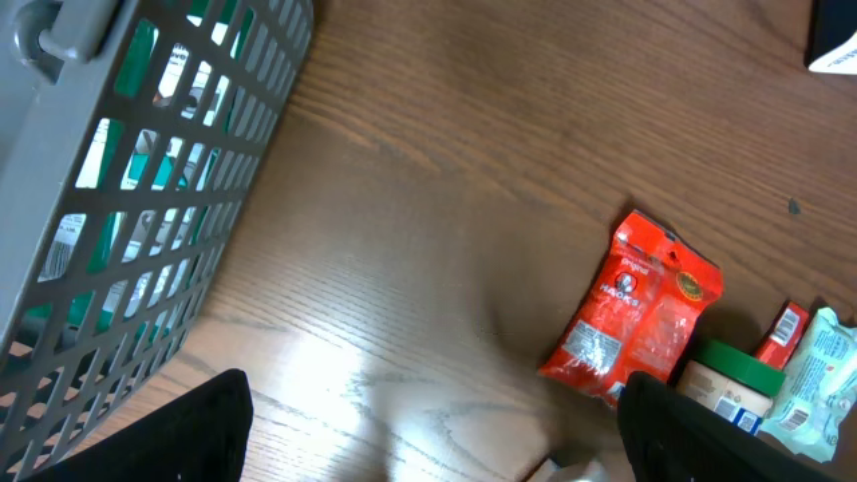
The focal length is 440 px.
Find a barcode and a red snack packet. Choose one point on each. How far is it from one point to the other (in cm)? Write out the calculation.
Barcode: pixel (784, 332), depth ≈ 40.7 cm
Red snack packet: pixel (659, 283), depth ≈ 37.3 cm
Difference in the image plane ≈ 14.6 cm
Depth difference = 40.7 − 37.3 = 3.4 cm
Straight-line distance = √(difference in the image plane² + depth difference²) = √(14.6² + 3.4²) = 15.0 cm
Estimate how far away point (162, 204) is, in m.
0.215
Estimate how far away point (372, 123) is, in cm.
38.6
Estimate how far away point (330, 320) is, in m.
0.398
